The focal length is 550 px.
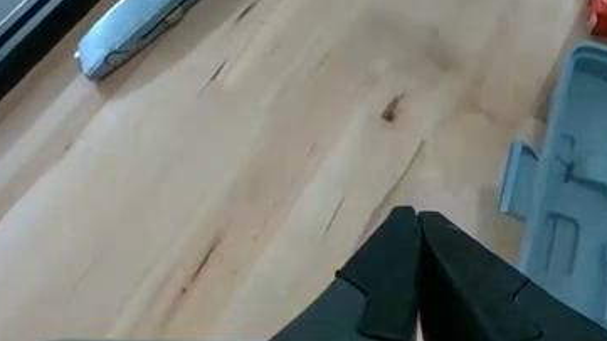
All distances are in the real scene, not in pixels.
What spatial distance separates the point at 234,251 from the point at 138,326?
58 mm

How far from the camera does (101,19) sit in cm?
34.2

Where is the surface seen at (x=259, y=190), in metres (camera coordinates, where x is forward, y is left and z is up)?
(0.304, 0.023, -0.011)

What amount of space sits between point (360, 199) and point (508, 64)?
0.418 feet

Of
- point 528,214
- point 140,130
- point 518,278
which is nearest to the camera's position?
point 518,278

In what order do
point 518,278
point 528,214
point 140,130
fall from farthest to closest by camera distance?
point 140,130, point 528,214, point 518,278

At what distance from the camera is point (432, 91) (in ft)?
1.049

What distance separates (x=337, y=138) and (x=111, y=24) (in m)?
0.153

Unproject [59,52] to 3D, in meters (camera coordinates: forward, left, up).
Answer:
(0.350, 0.150, 0.074)

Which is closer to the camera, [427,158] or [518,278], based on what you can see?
[518,278]

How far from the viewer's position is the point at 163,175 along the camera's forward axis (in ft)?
1.026

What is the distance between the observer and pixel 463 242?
8.7cm

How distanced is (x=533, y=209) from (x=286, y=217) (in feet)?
0.425

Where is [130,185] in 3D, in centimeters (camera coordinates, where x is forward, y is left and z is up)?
(31.2, 9.4, -0.8)

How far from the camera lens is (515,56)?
32.5cm

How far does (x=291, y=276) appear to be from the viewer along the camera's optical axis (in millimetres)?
285

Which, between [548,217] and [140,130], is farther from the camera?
[140,130]

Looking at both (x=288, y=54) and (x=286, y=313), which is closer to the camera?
(x=286, y=313)

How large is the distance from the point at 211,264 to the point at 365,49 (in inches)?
6.18

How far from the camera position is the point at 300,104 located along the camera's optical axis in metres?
0.323

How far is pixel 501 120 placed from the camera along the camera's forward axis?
30.9 cm

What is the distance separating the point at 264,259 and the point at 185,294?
0.043 metres

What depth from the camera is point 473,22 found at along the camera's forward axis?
33.6 centimetres
